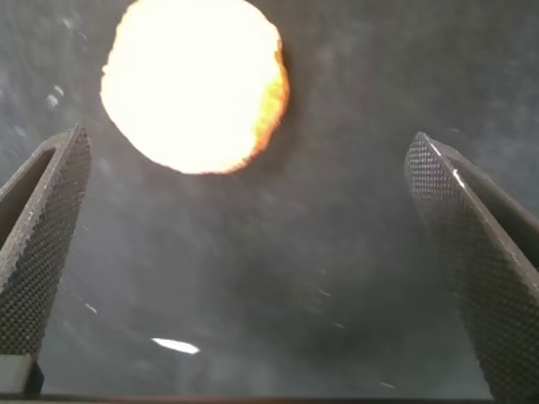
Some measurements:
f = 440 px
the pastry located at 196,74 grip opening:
74 mm
